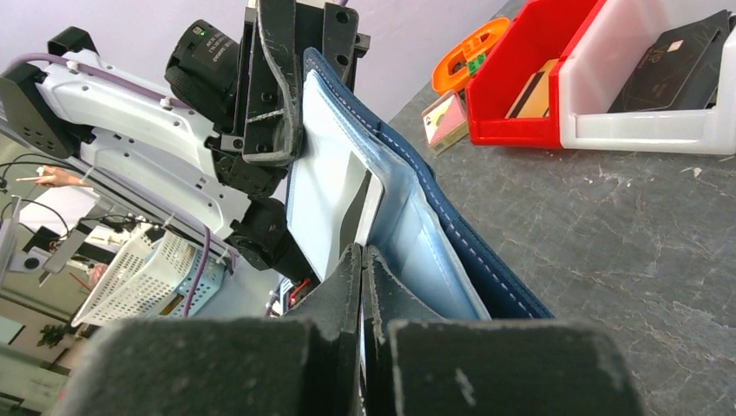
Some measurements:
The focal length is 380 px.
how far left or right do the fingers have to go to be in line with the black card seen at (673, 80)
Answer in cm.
right 25.4
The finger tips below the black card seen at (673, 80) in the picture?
yep
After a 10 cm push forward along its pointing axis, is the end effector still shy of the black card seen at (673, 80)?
yep
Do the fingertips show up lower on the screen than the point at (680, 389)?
nope
